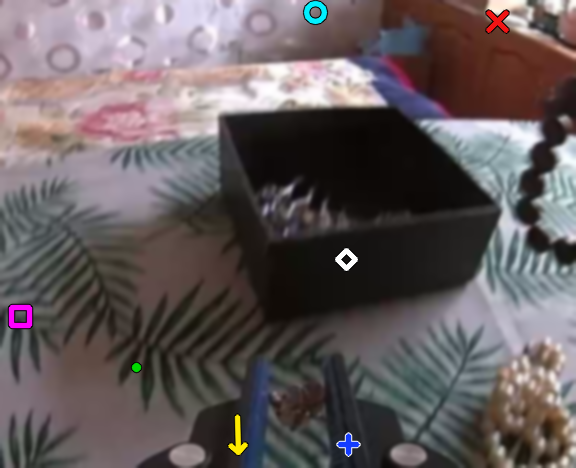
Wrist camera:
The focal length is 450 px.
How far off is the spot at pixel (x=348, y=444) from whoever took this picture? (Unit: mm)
Estimated at 82mm.

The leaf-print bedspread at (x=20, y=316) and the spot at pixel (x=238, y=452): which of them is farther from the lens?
I'd go with the leaf-print bedspread at (x=20, y=316).

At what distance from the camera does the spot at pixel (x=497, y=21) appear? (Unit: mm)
Somewhere near 1487mm.

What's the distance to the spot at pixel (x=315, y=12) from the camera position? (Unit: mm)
2027mm.

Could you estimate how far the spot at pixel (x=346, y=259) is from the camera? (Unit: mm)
Roughly 206mm from the viewpoint.

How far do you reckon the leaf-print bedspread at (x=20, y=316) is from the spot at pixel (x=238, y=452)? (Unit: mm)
It's about 190mm.

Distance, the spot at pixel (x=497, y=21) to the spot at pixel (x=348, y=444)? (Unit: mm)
About 1841mm apart.

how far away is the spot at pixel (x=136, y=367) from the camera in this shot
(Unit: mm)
Its depth is about 195mm.

